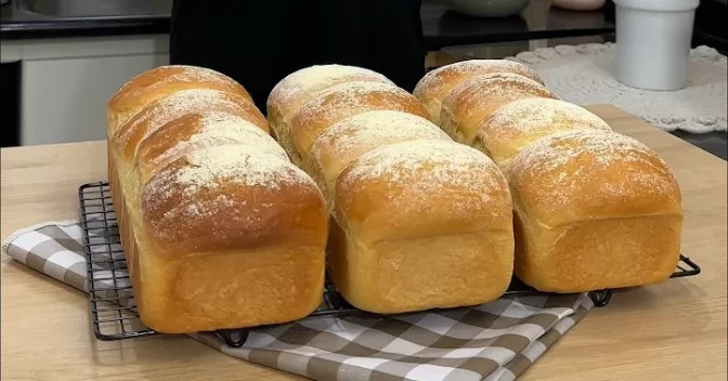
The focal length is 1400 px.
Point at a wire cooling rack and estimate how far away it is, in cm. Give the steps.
Location: (121, 299)
Edges: (91, 273), (698, 273)
Size in the image = 698 - 91 = 607 px
Actual size ≈ 41.9 cm
Depth = focal length · actual size / size in the image = 1400 · 41.9 / 607 = 96.6 cm
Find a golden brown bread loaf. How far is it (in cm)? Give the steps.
Location: (215, 214)
Edges: (163, 78), (267, 323)
Size in the image = √((267 - 163)² + (323 - 78)²) = 266 px
Actual size ≈ 16.9 cm
Depth = focal length · actual size / size in the image = 1400 · 16.9 / 266 = 88.9 cm
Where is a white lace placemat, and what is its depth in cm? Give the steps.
Location: (649, 105)
Edges: (508, 57), (725, 103)
Size in the image = √((725 - 508)² + (103 - 57)²) = 222 px
Actual size ≈ 25.1 cm
Depth = focal length · actual size / size in the image = 1400 · 25.1 / 222 = 158.3 cm
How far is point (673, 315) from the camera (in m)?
0.970
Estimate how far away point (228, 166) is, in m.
0.896
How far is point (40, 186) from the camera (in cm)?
115.1
